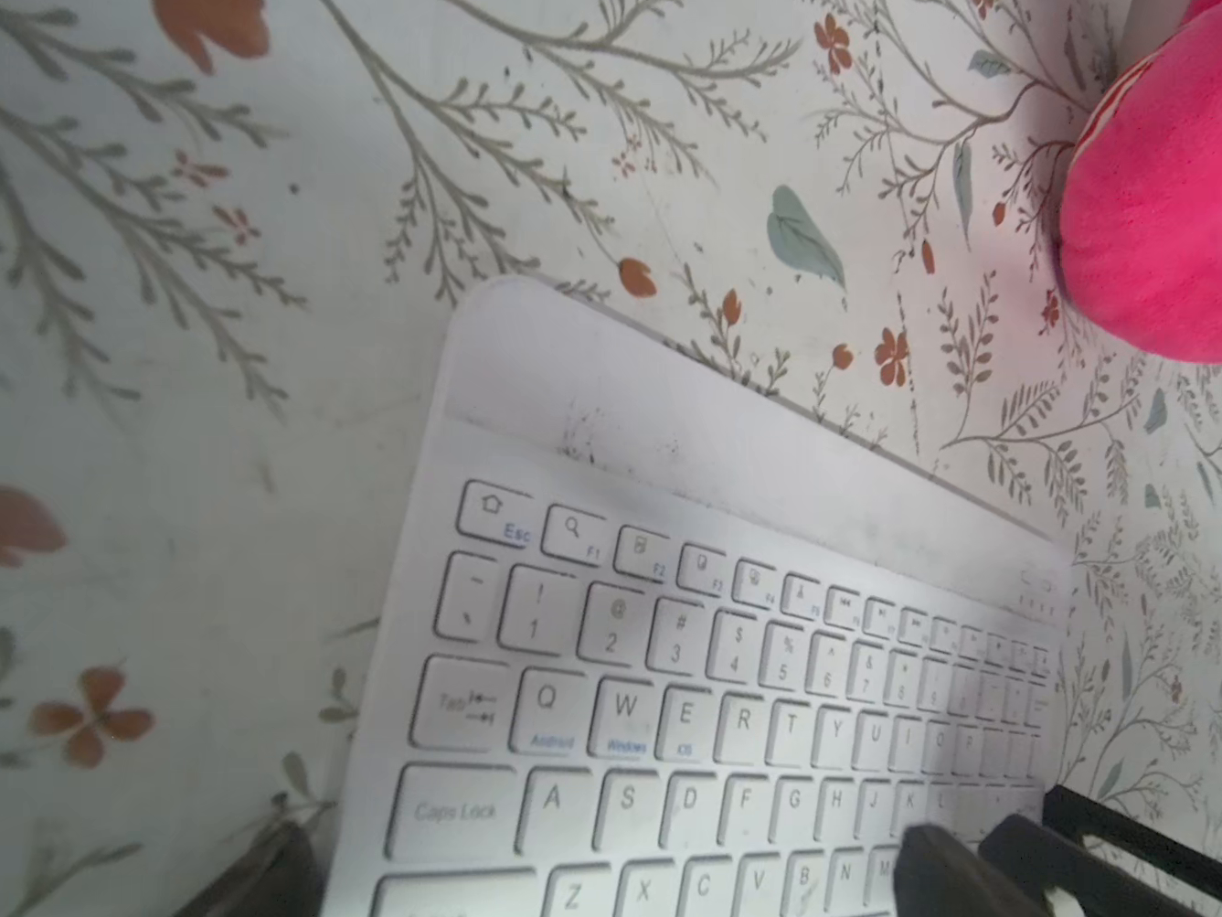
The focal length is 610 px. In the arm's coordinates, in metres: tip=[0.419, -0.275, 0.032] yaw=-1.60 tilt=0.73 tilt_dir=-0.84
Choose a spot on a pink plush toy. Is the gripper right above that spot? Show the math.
Pink plush toy: at (1215, 207)
Where the gripper would land: (566, 805)
Offset right in the image ≈ 0.215 m
Offset up in the image ≈ 0.142 m
Image right, in the arm's axes = (cos(yaw), sin(yaw)) = (cos(-1.60), sin(-1.60)) = (-0.029, -1.000)
Image up, in the arm's axes = (-sin(yaw), cos(yaw)) = (1.000, -0.029)
Move = offset right · image right + offset up · image up = 0.215 · (-0.029, -1.000) + 0.142 · (1.000, -0.029) = (0.136, -0.219) m
Goal = tip + move = (0.419, -0.275) + (0.136, -0.219) = (0.555, -0.494) m
Distance to move = √(0.136² + (-0.219)²) = 0.258 m
Lined up (within 0.02 m)? 0.258 ≥ 0.02, so no
